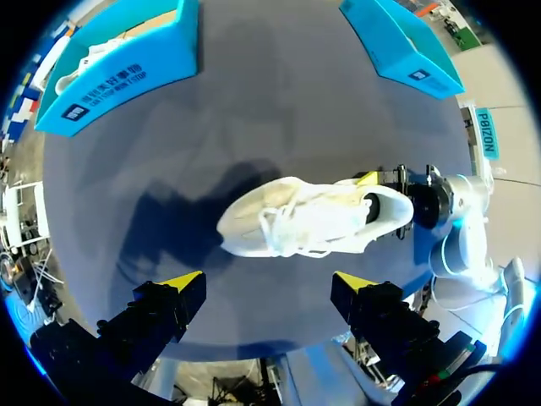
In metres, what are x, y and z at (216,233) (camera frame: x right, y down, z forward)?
(-0.086, 0.042, 0.283)

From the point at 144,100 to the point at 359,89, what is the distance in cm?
43.5

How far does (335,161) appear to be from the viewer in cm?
29.6

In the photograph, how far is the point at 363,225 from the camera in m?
0.224

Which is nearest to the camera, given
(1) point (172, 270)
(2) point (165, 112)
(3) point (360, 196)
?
(3) point (360, 196)

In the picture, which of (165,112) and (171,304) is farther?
(165,112)

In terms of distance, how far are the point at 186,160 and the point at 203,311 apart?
288mm

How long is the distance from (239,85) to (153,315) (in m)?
0.326

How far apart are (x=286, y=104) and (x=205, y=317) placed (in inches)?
17.12

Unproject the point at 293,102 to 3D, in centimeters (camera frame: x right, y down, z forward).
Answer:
(4.3, -18.2, 27.2)

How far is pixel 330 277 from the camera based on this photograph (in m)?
0.325

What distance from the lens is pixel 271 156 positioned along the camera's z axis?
0.280m

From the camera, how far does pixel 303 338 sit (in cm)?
34.3

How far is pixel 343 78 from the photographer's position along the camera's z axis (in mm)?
276

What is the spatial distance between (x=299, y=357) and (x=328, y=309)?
45.9 centimetres

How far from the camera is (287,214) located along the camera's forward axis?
205 millimetres

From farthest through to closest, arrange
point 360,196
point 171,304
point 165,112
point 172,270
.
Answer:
point 172,270 → point 165,112 → point 360,196 → point 171,304

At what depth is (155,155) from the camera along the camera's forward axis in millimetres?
250

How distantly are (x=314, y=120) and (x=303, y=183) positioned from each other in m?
0.125

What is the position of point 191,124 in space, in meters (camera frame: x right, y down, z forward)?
(-0.128, -0.136, 0.253)

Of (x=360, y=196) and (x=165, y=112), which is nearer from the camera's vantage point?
(x=360, y=196)

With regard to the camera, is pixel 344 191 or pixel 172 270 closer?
pixel 344 191

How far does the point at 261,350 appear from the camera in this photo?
1.090 feet
